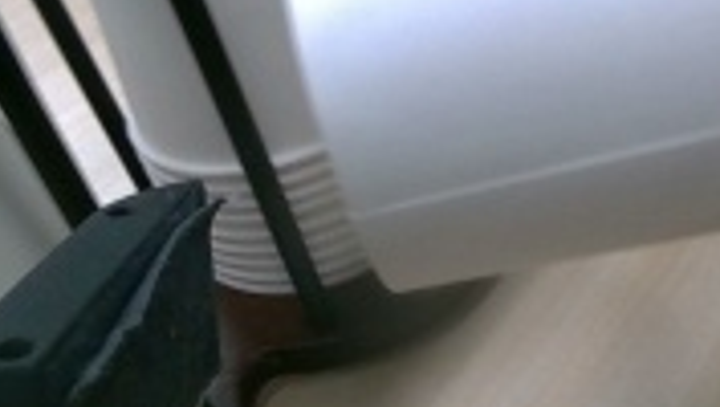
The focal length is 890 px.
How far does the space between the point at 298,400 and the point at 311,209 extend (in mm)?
48

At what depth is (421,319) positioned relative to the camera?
0.737 feet

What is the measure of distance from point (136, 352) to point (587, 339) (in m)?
0.157

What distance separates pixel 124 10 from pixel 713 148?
0.427 ft

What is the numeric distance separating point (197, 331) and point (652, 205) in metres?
0.058

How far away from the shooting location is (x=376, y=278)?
230 millimetres

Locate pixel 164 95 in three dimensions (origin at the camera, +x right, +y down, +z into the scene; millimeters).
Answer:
(-42, -24, 199)

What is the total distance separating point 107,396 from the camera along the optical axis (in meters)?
0.074

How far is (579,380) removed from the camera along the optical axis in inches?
8.13

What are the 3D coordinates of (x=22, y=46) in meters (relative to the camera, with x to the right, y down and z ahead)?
(-0.149, -0.070, 0.406)

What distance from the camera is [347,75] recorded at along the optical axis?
0.108 m

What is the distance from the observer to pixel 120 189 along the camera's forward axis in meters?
0.307

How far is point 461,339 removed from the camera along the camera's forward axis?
22.5cm

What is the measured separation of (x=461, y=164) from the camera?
0.107 metres

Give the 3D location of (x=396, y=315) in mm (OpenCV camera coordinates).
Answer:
(10, 28, 222)

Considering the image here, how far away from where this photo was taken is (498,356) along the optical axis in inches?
8.56

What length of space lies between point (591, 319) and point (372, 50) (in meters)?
0.134

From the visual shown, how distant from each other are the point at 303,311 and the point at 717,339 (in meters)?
0.100
